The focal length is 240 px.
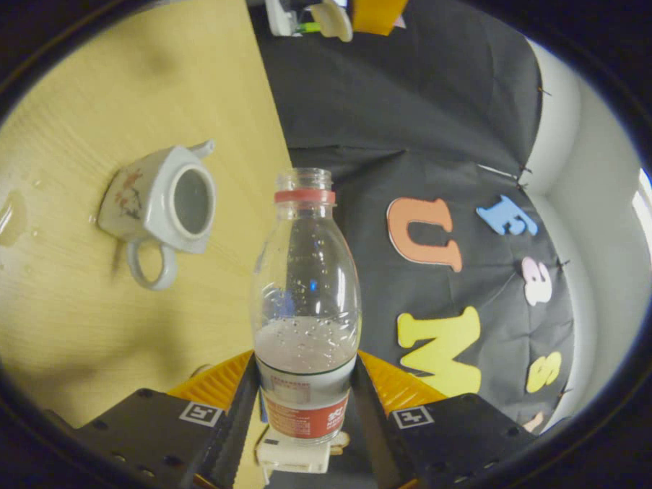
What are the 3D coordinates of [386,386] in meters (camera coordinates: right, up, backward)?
(0.030, -0.071, -0.087)

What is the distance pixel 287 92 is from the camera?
0.81m

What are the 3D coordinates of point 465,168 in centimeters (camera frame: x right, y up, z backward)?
(59.0, 37.7, -83.7)

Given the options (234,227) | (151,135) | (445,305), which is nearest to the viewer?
(151,135)

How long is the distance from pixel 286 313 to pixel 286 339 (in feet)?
0.04

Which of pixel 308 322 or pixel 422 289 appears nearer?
pixel 308 322

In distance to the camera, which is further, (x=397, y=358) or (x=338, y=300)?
(x=397, y=358)

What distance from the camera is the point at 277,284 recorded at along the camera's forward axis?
98 mm

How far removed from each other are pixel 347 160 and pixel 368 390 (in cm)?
88.8

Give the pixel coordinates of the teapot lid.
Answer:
(331,20)

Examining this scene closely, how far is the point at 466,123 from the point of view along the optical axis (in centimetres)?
89.4

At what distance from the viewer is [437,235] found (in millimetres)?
790

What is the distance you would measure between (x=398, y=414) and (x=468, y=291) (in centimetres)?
75.6

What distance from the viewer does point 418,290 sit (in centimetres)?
66.4

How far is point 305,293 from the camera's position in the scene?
0.314 feet

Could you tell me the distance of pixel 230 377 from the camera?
9.0 cm

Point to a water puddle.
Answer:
[9, 218]

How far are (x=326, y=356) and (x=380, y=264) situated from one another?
0.64 m

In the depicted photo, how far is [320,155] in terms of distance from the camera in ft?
2.85
